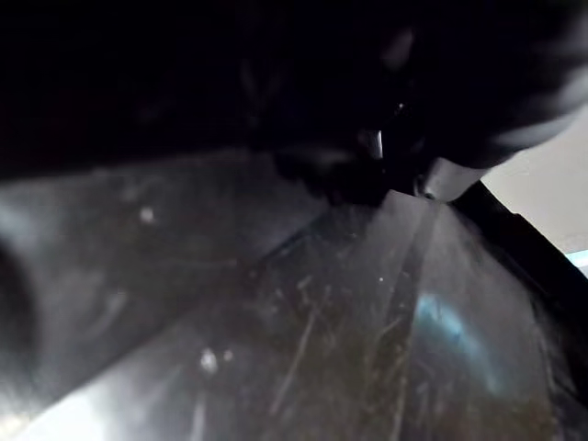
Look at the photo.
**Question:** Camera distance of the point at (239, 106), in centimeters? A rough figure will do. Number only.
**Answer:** 6

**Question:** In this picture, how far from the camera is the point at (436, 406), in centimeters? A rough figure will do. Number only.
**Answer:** 8

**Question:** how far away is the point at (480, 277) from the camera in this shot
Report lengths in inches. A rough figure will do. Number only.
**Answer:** 5

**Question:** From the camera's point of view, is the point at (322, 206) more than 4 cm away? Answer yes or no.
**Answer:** Yes

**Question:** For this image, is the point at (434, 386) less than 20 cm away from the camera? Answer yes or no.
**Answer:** Yes

